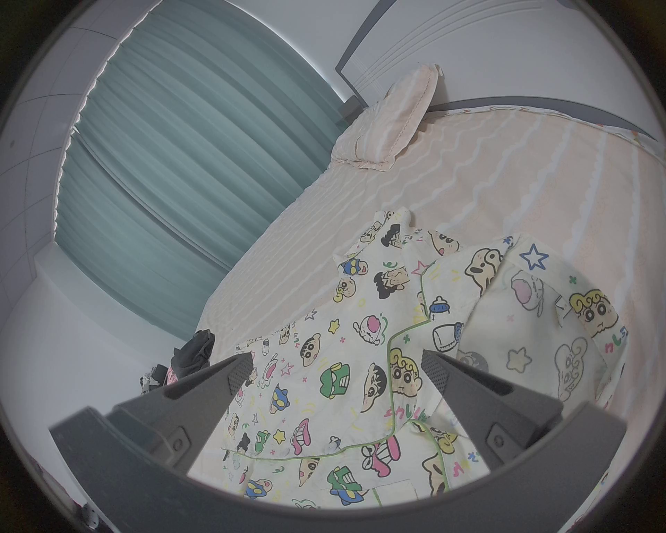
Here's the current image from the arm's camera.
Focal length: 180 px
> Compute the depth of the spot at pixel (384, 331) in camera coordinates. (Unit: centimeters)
19.7 centimeters
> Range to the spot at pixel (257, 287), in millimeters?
624 millimeters
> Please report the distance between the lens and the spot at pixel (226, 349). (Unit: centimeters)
51.8 centimeters
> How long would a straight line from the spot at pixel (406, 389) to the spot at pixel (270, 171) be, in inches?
59.2 inches
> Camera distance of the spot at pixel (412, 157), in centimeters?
41.1 centimeters
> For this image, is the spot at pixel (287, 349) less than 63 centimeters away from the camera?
Yes
